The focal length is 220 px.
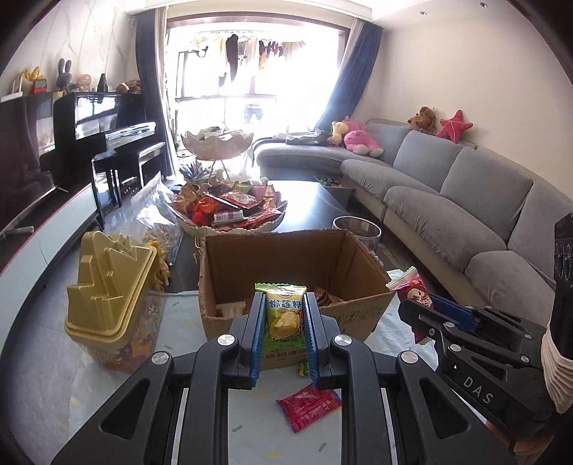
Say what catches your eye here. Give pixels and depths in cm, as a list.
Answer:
- open cardboard box [362,315]: 24.8 cm
- plastic bag [154,211]: 45.9 cm
- gold-lidded candy jar [107,297]: 21.2 cm
- grey sofa [466,200]: 111.3 cm

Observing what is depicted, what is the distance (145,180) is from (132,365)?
2.037 meters

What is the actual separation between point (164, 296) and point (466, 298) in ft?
3.623

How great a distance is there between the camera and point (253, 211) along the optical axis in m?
0.521

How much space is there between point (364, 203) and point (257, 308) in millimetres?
1631

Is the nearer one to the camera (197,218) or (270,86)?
(197,218)

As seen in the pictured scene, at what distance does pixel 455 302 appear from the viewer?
2.583 ft

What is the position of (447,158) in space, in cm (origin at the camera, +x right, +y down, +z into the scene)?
(130.3, -67.5, 129.9)

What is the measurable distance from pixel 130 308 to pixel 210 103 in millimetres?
4214

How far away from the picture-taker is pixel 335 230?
350 mm

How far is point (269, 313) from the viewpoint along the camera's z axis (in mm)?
109

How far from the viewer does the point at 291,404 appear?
0.236m

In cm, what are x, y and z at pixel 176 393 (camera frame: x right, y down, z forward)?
(-3.8, 5.3, 5.7)

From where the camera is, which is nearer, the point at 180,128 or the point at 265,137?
the point at 265,137

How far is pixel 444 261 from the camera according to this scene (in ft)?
2.737

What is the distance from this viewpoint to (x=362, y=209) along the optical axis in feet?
5.473

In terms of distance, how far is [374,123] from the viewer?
229.8cm

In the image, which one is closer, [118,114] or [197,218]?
[197,218]
